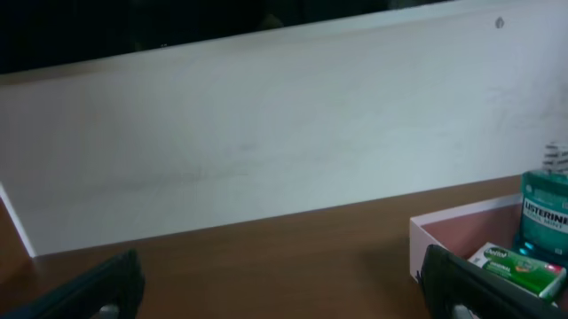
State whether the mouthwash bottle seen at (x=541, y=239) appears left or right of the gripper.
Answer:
It's right for the mouthwash bottle seen at (x=541, y=239).
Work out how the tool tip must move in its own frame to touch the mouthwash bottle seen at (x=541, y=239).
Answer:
Move 0.337 meters to the right, 0.187 meters down and 0.221 meters forward.
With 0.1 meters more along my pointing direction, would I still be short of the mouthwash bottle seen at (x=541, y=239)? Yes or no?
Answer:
Yes.
